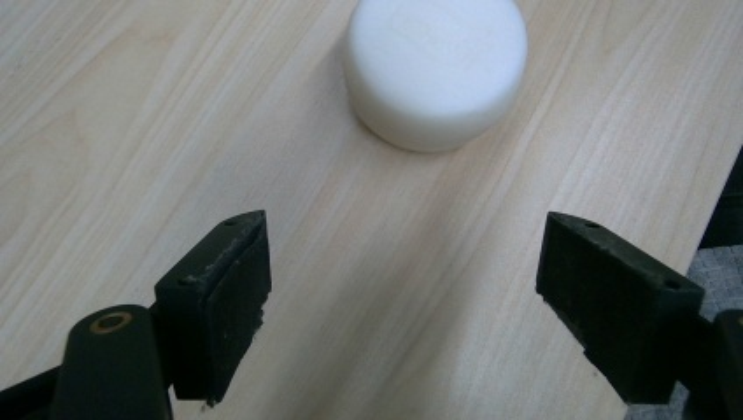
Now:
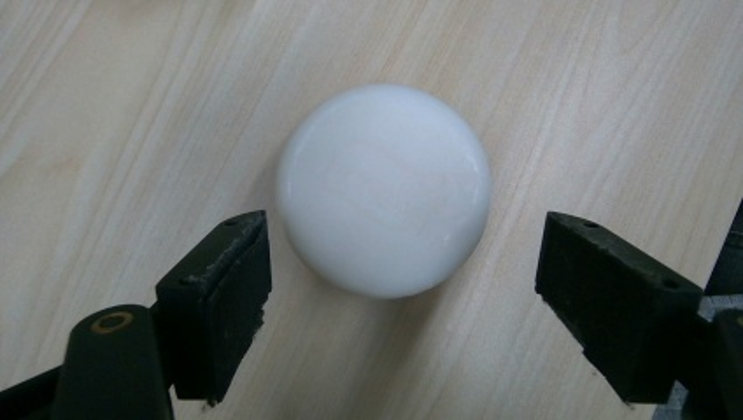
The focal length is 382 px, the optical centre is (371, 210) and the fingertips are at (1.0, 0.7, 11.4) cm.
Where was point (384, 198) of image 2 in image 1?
[439, 40]
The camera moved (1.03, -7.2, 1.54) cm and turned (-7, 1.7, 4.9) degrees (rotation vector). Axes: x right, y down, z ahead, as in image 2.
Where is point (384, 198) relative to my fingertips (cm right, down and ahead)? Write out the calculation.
Match in image 1: (439, 40)
Lens distortion: small
Without the rotation = (439, 40) rotated by (7, -1.7, -4.9) degrees = (414, -24)
Shift in y = -24 - 198 = -222 px
Pixels from centre = -24 - 210 = -234 px
Depth = (focal length * move down - pixels from centre * move ahead) / shift = (382 * (-7.2) - (-234) * 1.54) / (-222) = (-2750.4 - (-360.36)) / (-222) = -2390.04 / (-222) = 10.8 cm
Right of the camera = (x - centre x) * depth / focal length = (384 - 371) * 10.8 / 382 = 0.4 cm
Down from the camera = (y - centre y) * depth / focal length = (198 - 210) * 10.8 / 382 = -0.3 cm
From the fingertips = (right, down, depth) - fingertips = (0.4, -0.3, 10.8) - (1.0, 0.7, 11.4) = (-0.6, -1.0, -0.6) cm
Between the fingers? maybe
